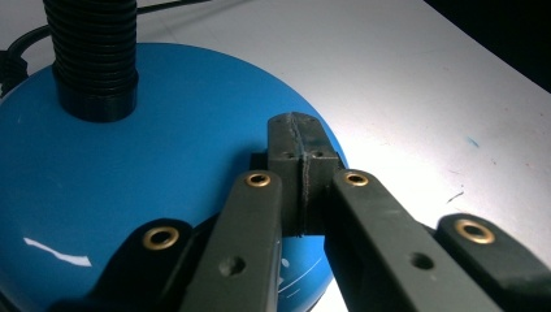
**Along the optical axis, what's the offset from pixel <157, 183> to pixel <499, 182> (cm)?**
Approx. 12 centimetres

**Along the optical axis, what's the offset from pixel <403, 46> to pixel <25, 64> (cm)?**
Approx. -22 centimetres

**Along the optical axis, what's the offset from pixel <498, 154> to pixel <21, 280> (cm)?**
Approx. -18 centimetres

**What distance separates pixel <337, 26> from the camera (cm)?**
Approx. 30 centimetres

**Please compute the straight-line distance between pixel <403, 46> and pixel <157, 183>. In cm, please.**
Approx. 34 centimetres

